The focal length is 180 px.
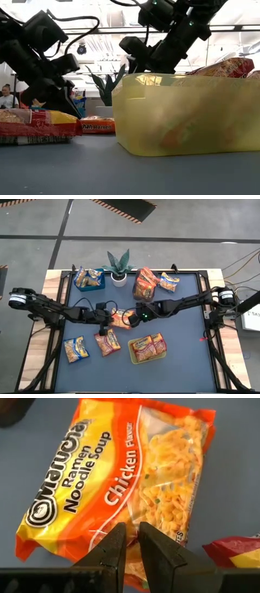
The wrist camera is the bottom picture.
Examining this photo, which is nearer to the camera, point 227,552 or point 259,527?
point 227,552

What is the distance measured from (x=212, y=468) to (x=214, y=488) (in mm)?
17

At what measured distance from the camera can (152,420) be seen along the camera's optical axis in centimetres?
13.3

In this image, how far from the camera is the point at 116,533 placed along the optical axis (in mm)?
88

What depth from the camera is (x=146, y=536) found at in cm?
8.9

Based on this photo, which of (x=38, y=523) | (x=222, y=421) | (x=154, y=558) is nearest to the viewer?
(x=154, y=558)

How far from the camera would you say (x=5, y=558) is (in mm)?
131

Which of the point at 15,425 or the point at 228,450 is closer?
the point at 228,450

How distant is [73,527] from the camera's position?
10.4 centimetres

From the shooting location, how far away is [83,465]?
0.118 meters

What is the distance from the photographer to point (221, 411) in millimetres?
161

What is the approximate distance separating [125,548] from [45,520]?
0.055 meters

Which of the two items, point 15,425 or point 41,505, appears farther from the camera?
point 15,425

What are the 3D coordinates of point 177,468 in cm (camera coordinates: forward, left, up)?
(11.6, -2.9, 1.7)

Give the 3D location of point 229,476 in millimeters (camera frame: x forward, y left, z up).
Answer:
(137, -72, 13)

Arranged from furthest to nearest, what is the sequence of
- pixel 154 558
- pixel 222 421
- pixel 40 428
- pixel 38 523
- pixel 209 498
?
pixel 40 428 → pixel 222 421 → pixel 209 498 → pixel 38 523 → pixel 154 558

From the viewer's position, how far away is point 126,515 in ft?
0.342

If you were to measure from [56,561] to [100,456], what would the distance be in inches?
3.25

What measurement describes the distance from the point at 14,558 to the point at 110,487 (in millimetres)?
96

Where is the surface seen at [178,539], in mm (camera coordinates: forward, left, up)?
(100, -26, -24)

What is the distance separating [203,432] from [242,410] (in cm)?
5.7

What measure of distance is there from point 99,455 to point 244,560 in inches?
3.96

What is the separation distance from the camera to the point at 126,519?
0.340 feet
